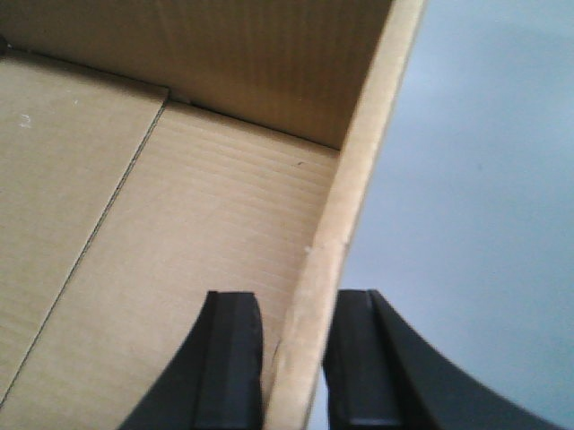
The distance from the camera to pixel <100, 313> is 27.3 centimetres.
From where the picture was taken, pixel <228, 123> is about 32.4 centimetres away.
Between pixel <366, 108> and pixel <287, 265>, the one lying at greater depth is pixel <287, 265>.
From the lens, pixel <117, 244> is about 28.9 centimetres away.
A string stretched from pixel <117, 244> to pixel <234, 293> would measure 21.0 centimetres.
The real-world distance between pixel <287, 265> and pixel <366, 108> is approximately 18.7 centimetres.
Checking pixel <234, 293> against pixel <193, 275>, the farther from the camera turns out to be pixel <193, 275>.
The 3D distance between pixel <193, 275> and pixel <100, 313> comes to 5.9 centimetres.
